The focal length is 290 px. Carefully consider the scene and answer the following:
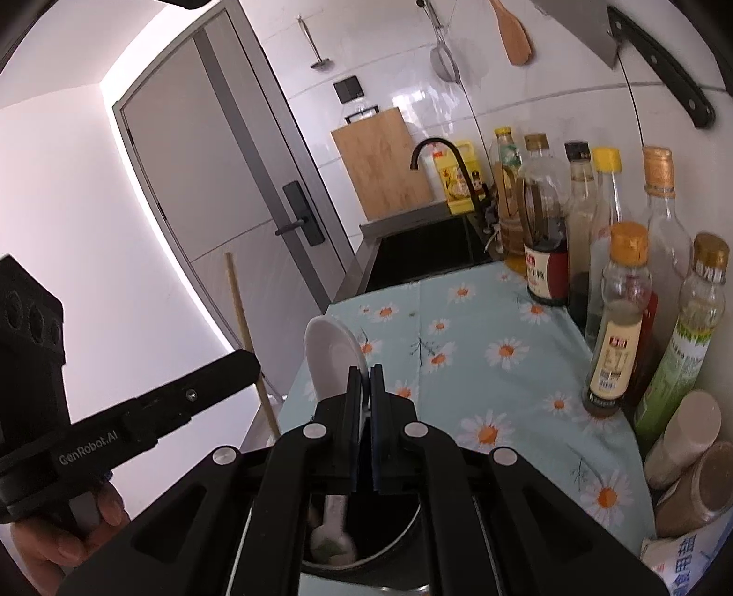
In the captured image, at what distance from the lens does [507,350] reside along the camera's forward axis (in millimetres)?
361

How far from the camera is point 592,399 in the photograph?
21.3 cm

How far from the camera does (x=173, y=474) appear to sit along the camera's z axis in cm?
99.2

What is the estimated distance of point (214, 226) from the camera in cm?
120.2

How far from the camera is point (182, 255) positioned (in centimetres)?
129.6

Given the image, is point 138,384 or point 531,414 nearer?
point 531,414

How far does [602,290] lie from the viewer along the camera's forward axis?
182mm

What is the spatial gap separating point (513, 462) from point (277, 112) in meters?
1.178

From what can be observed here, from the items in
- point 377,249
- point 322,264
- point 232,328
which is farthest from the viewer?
point 232,328

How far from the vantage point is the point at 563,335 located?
1.092 ft

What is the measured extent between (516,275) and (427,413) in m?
0.331

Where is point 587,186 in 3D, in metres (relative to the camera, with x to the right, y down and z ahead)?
(0.256, -0.131, 0.241)

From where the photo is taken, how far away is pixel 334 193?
1.040 meters

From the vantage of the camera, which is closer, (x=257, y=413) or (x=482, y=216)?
(x=482, y=216)

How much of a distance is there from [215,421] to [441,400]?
150.8 centimetres

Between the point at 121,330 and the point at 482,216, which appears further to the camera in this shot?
the point at 121,330

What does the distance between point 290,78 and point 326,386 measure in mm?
1111

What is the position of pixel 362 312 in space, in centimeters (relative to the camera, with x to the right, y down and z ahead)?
(-0.9, 3.1, 60.1)

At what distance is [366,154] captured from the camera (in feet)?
3.011

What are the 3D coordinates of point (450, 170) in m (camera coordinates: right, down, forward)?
(0.280, -0.424, 0.860)

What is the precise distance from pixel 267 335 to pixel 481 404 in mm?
1373

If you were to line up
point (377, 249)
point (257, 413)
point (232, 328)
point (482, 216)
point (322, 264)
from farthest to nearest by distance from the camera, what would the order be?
point (257, 413) → point (232, 328) → point (322, 264) → point (377, 249) → point (482, 216)

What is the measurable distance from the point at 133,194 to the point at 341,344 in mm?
1667
